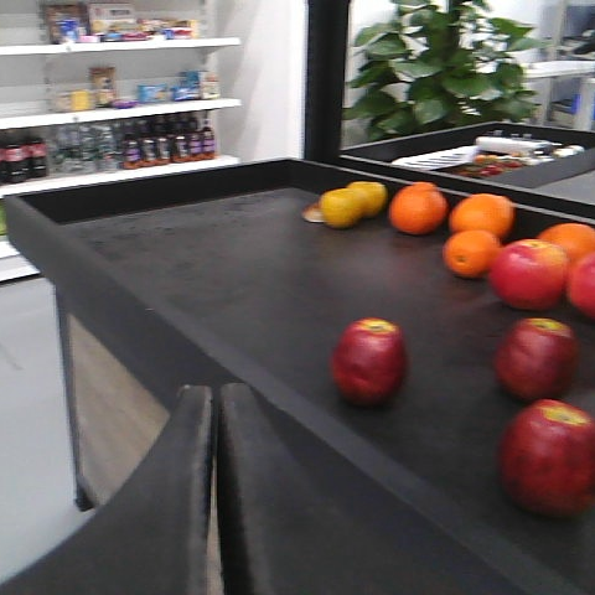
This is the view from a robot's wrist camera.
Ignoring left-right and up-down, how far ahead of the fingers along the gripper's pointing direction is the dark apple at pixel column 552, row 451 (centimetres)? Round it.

Approximately 26 cm

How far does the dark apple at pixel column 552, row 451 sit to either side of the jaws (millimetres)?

Right: 241 mm

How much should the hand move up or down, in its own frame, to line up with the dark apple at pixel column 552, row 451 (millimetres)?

Down: 198 mm

